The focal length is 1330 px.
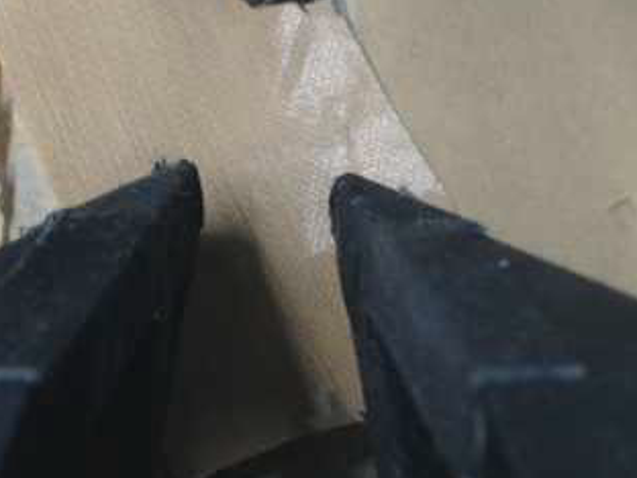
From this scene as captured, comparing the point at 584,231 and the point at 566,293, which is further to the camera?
the point at 584,231

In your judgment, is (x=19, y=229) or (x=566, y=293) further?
(x=19, y=229)

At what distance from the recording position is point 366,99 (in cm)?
17.7

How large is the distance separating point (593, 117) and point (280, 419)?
0.206 feet

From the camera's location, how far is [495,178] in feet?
0.597

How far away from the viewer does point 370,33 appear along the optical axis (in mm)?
192

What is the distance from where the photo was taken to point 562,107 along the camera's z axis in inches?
7.50

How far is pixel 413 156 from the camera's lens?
17.8cm

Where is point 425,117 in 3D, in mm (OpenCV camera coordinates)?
(15, -17, 185)

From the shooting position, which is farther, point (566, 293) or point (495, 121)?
point (495, 121)

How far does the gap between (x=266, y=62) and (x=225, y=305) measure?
0.033 metres

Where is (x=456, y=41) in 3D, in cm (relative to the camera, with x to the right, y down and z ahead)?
(2.0, -2.9, 19.4)

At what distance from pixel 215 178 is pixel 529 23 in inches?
2.18

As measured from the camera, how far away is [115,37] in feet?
0.585

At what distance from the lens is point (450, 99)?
0.617 ft

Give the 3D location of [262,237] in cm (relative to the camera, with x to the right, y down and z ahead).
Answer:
(-0.8, 0.0, 17.8)

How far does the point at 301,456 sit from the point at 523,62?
66 millimetres

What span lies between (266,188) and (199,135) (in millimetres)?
13

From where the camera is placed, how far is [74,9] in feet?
0.590

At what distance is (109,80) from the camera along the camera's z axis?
0.575 ft

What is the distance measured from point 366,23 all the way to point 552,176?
35 mm
